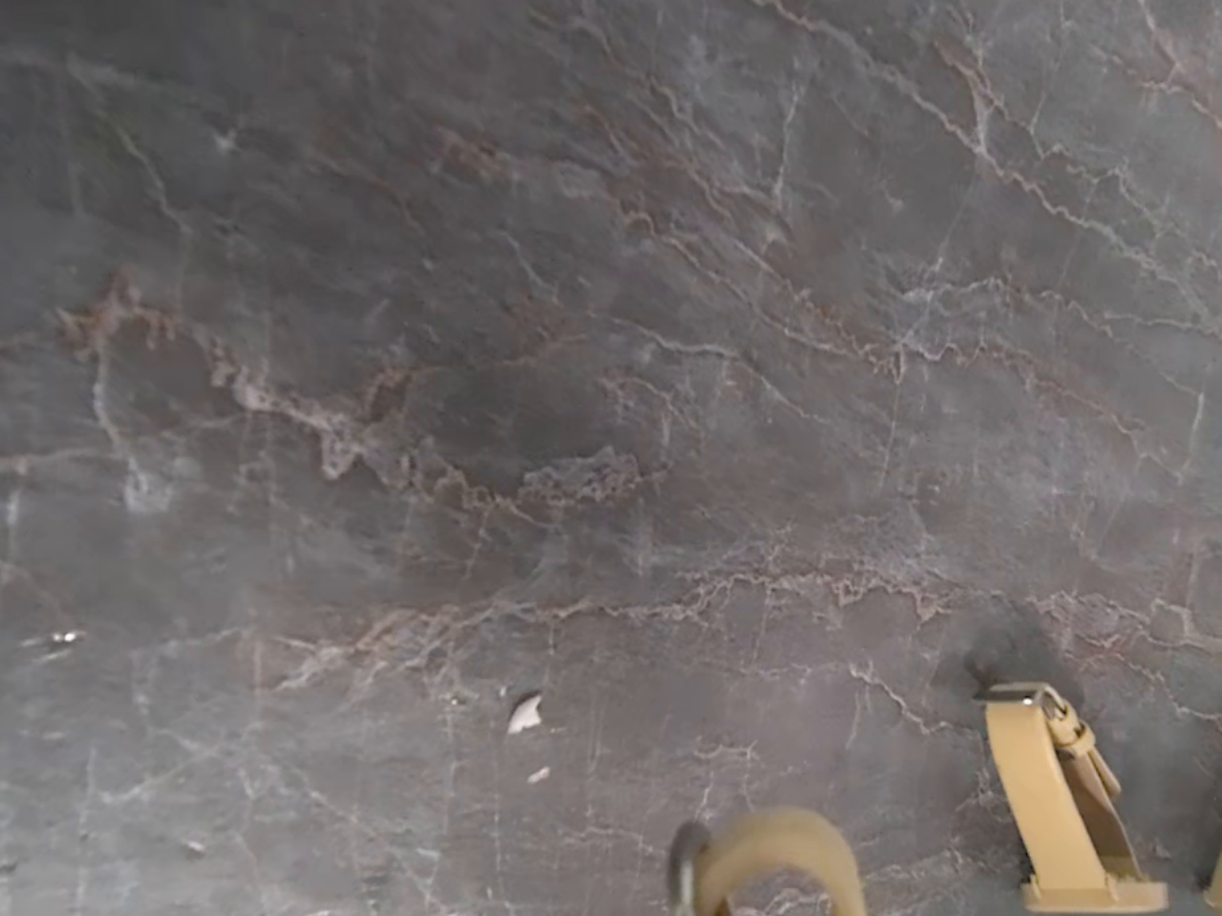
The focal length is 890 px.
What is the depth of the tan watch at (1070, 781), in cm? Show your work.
True span ≈ 6.5 cm
Edges: (1048, 685), (1100, 913)
Span in the image = √((1100 − 1048)² + (913 − 685)²) = 234 px
Distance = focal length × true span / span in the image = 890 × 6.5 / 234 = 24.7 cm
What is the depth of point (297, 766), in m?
0.160
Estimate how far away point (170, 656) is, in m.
0.149
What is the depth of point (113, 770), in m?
0.148
